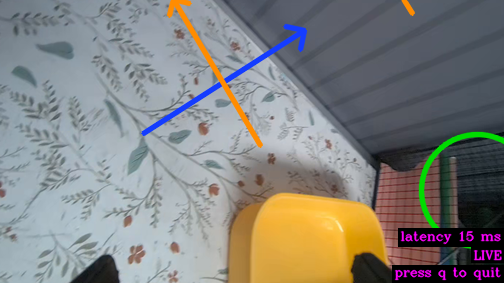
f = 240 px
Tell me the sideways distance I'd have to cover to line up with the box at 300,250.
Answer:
9.6 cm right.
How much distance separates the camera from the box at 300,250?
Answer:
Approx. 34.5 cm.
